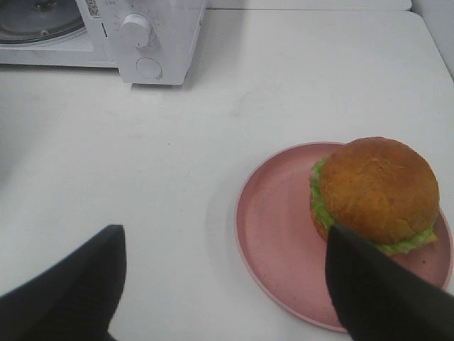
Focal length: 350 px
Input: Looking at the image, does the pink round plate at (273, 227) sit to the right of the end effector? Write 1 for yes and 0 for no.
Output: 1
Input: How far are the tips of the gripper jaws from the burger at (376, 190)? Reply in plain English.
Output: Straight-line range from the fingertips to the burger at (376, 190): 22.8 centimetres.
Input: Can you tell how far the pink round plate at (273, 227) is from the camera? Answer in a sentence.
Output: Relative to the camera, the pink round plate at (273, 227) sits at a depth of 38.1 centimetres.
